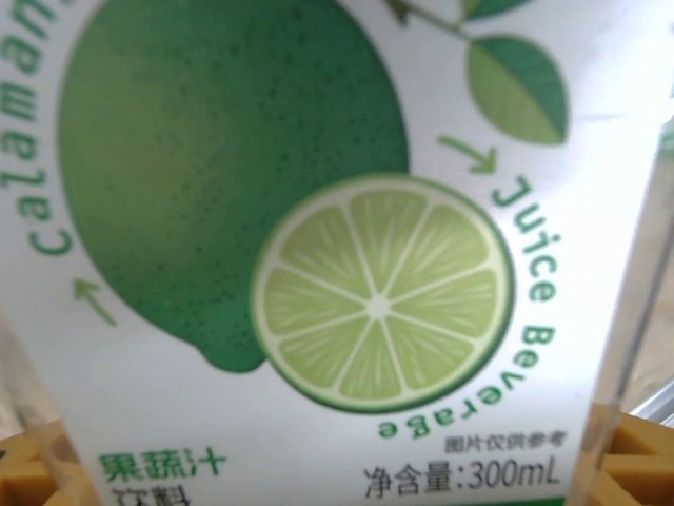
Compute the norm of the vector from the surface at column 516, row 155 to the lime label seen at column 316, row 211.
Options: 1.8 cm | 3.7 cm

1.8 cm

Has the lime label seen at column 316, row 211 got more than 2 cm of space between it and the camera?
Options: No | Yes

Yes

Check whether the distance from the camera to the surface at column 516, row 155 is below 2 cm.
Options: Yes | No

No

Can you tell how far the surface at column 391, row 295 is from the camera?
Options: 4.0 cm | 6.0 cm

4.0 cm

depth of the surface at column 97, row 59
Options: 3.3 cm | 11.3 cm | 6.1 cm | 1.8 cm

3.3 cm

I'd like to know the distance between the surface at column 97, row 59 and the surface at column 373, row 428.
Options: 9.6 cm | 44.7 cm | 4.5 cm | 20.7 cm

4.5 cm

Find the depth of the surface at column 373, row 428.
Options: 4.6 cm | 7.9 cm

4.6 cm

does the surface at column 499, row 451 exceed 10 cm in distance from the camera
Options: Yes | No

No

